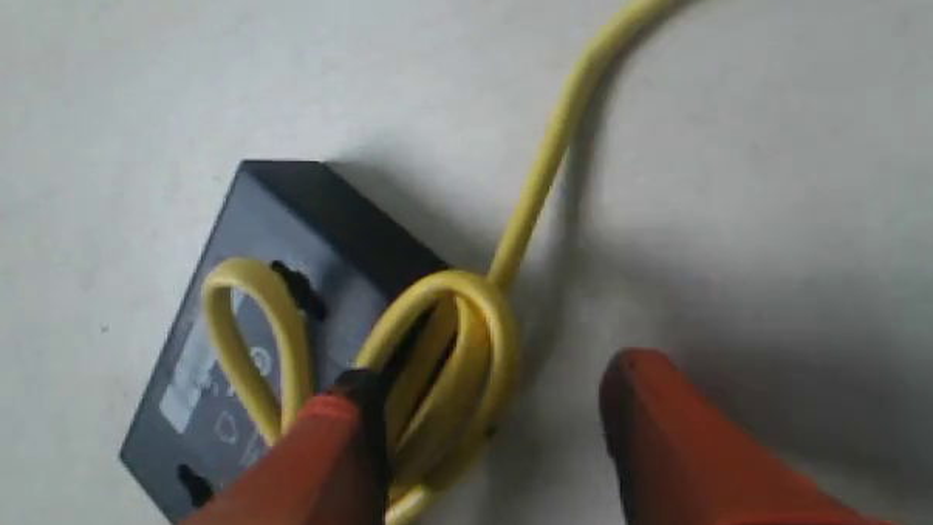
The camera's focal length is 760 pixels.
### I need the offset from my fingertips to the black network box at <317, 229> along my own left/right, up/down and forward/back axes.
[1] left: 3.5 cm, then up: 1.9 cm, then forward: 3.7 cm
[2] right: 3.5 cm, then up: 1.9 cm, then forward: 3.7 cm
1

